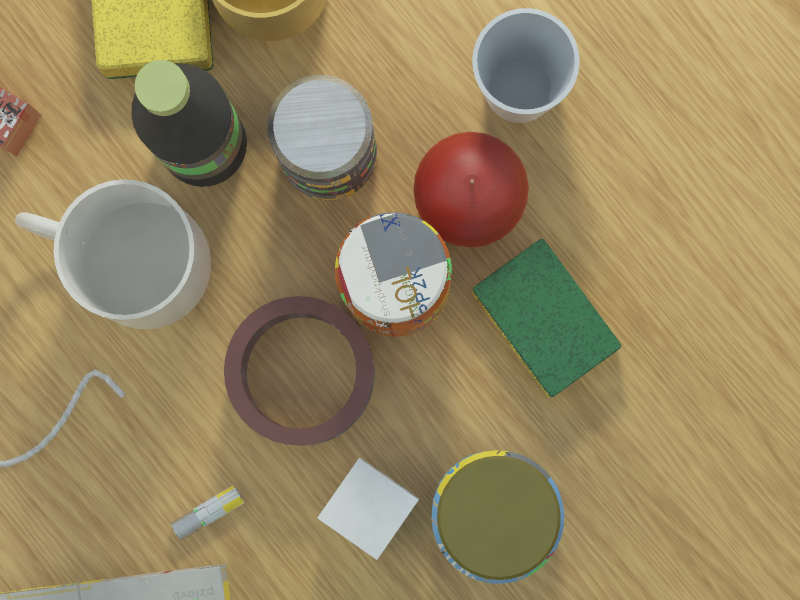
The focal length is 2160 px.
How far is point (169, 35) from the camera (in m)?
1.444
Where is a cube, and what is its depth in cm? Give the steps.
Location: (368, 508)
Endpoints: (347, 538), (389, 478)
Size in the image = √((389 - 347)² + (538 - 478)²) = 73 px
Actual size ≈ 4.8 cm
Distance = focal length · actual size / size in the image = 2160 · 4.8 / 73 = 142.0 cm
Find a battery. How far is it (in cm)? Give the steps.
Location: (207, 512)
Endpoints: (174, 532), (239, 493)
Size in the image = √((239 - 174)² + (532 - 493)²) = 76 px
Actual size ≈ 5.1 cm
Distance = focal length · actual size / size in the image = 2160 · 5.1 / 76 = 144.9 cm
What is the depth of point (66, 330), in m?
1.471
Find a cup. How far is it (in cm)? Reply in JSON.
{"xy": [525, 63], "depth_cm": 147.5}
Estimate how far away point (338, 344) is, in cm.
146.8
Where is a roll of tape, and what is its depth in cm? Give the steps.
Location: (246, 345)
Endpoints: (246, 318), (352, 424)
Size in the image = √((352 - 246)² + (424 - 318)²) = 150 px
Actual size ≈ 9.9 cm
Distance = focal length · actual size / size in the image = 2160 · 9.9 / 150 = 142.6 cm
